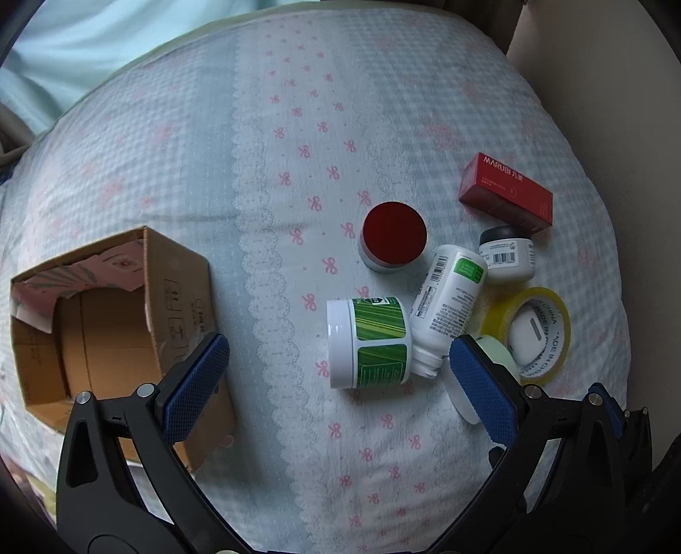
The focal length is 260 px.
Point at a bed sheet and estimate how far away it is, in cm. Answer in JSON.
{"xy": [273, 141], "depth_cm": 25.6}
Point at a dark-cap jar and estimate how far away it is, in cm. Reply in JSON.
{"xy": [507, 254], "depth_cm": 18.7}
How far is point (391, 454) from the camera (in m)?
0.192
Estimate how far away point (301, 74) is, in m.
0.280
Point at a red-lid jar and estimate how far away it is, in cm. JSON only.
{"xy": [394, 237], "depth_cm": 20.0}
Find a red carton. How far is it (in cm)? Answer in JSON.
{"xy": [507, 192], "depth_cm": 20.6}
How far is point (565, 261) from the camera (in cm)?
22.7
